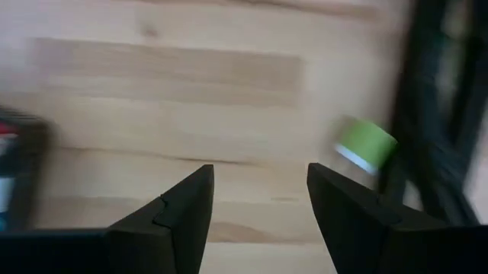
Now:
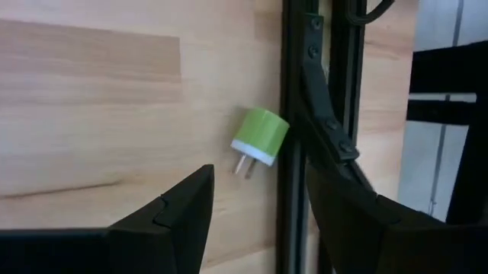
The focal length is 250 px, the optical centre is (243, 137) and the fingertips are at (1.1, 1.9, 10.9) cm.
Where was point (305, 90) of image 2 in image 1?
[415, 111]
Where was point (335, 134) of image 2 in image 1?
[441, 156]
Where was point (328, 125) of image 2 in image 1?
[436, 146]
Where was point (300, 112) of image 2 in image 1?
[408, 130]
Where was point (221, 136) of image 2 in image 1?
[329, 140]
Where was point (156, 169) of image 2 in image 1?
[273, 157]
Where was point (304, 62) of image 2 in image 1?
[419, 83]
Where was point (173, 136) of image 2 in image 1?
[289, 134]
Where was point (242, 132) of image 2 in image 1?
[347, 141]
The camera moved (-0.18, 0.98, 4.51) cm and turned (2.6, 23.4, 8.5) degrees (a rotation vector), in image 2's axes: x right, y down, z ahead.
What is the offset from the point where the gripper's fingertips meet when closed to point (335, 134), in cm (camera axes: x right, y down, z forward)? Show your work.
Same point in image 1: (441, 156)
Lens distortion: small, but there's too little parallax to triangulate reliably
Depth by eye ≈ 16.9 cm
Right of the camera = (x - centre x) * depth / focal length = (335 - 243) * 16.9 / 250 = 6.2 cm
Down from the camera = (y - centre y) * depth / focal length = (134 - 137) * 16.9 / 250 = -0.2 cm
Offset = (right, down, depth) - fingertips = (6.2, -0.2, 16.9) - (1.1, 1.9, 10.9) = (5.1, -2.1, 6.0) cm
Between the fingers? no
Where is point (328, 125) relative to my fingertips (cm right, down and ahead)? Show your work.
Same point in image 1: (436, 146)
Lens distortion: small, but there's too little parallax to triangulate reliably
Depth by eye ≈ 17.1 cm
Right of the camera = (x - centre x) * depth / focal length = (328 - 243) * 17.1 / 250 = 5.8 cm
Down from the camera = (y - centre y) * depth / focal length = (125 - 137) * 17.1 / 250 = -0.8 cm
Offset = (right, down, depth) - fingertips = (5.8, -0.8, 17.1) - (1.1, 1.9, 10.9) = (4.7, -2.7, 6.2) cm
Between the fingers? no
